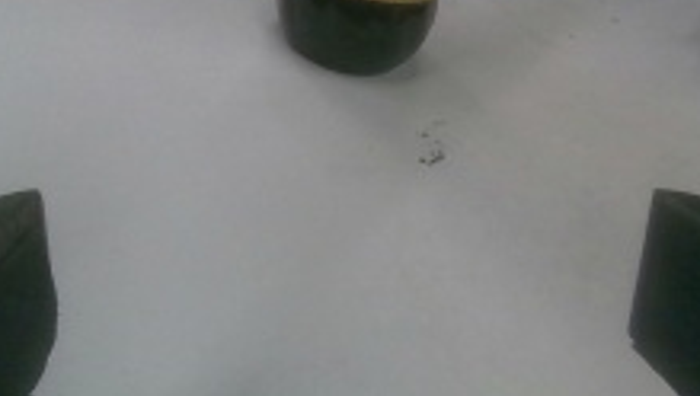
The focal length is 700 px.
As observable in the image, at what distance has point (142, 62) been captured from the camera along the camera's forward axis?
249 mm

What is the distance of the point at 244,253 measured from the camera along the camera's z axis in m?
0.198

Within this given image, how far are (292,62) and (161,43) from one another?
0.172 ft

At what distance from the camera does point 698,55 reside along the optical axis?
0.392m

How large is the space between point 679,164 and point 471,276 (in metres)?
0.135

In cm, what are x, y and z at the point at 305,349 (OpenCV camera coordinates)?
(-1.2, 3.9, 18.1)

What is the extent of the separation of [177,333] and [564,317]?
11.7 centimetres

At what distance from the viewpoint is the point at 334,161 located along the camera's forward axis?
0.240m

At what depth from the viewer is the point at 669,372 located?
91 mm

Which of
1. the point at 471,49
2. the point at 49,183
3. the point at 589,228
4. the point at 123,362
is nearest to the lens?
the point at 123,362

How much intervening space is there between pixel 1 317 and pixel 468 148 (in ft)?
0.705

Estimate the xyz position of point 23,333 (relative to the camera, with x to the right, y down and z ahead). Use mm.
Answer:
(-38, 16, 78)

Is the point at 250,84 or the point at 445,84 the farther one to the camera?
the point at 445,84

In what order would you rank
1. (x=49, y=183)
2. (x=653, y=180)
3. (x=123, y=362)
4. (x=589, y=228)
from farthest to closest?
(x=653, y=180)
(x=589, y=228)
(x=49, y=183)
(x=123, y=362)

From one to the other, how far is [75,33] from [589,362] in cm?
20.7

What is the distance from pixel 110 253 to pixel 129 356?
3.3 cm

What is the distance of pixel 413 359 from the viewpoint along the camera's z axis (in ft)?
0.623

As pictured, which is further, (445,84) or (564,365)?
(445,84)

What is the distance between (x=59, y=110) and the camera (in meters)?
0.218

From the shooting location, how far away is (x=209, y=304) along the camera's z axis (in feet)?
0.597

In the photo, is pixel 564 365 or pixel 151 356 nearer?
pixel 151 356

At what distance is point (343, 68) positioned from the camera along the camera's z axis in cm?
27.8

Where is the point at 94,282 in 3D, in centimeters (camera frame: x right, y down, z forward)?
(-6.7, 2.2, 17.6)
